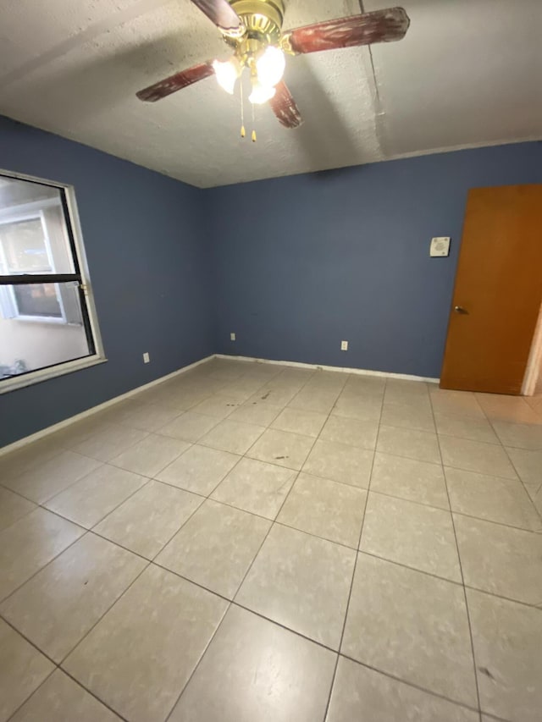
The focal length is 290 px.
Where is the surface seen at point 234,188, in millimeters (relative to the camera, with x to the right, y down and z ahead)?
(-479, -2248, 3729)

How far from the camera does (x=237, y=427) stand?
248 centimetres

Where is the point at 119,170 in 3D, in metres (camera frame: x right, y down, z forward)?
(-1.47, -1.86, 2.79)

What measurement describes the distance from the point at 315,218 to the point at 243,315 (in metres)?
1.57

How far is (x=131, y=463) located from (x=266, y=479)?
0.98 metres

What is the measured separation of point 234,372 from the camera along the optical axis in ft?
12.6

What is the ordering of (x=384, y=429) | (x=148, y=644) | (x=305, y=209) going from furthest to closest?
(x=305, y=209) → (x=384, y=429) → (x=148, y=644)

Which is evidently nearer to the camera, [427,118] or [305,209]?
[427,118]

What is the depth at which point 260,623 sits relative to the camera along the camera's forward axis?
1.10 metres

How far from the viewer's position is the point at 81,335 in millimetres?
2904

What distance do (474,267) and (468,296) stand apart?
281 millimetres

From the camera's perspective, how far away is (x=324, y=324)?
12.1 feet

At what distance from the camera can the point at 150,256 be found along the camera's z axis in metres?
3.22

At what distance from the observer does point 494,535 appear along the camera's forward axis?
143 cm

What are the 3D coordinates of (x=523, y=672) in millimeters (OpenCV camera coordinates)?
(834, 1028, 945)

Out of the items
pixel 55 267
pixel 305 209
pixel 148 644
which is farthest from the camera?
pixel 305 209

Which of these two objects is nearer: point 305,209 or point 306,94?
point 306,94

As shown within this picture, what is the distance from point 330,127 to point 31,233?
10.3 ft

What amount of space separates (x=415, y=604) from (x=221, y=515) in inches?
38.0

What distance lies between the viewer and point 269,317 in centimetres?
398

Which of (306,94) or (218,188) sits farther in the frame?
(218,188)

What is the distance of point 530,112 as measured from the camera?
2.05 m

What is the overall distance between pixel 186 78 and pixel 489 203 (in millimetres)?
2715
